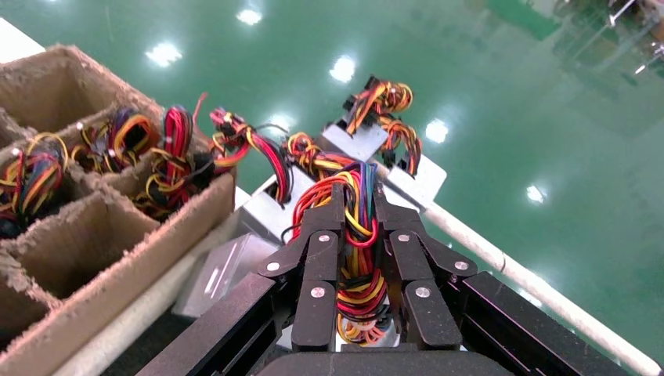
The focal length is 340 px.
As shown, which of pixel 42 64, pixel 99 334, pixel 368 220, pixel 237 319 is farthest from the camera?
pixel 42 64

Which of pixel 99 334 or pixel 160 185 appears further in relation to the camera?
pixel 160 185

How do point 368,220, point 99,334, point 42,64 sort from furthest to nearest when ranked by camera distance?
point 42,64, point 99,334, point 368,220

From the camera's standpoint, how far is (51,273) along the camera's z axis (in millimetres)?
338

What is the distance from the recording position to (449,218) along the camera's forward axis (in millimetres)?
484

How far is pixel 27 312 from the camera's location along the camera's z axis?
13.40 inches

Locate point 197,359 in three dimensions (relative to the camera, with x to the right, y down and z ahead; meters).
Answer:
(-0.029, 0.036, 0.073)

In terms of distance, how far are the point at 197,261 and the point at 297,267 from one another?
0.964ft

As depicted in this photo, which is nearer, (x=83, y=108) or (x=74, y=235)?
(x=74, y=235)

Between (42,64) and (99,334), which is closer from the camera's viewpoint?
(99,334)

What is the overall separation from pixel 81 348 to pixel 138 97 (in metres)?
0.257

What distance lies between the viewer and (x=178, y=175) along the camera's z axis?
0.375 meters

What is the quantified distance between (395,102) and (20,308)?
485 millimetres

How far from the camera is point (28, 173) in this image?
0.308 metres

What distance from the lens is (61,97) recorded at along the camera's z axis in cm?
40.6

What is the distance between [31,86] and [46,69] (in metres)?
0.025

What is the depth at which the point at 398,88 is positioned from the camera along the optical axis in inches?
18.90

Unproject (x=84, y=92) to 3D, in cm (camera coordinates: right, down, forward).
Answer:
(-30.7, -12.1, 41.5)

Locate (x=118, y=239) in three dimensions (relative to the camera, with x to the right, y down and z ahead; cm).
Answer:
(-24.4, 5.4, 38.4)

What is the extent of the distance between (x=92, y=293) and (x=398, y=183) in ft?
1.025

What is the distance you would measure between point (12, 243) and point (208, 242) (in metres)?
0.161

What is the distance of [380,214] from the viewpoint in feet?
0.446

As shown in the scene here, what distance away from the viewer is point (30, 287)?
0.884 feet
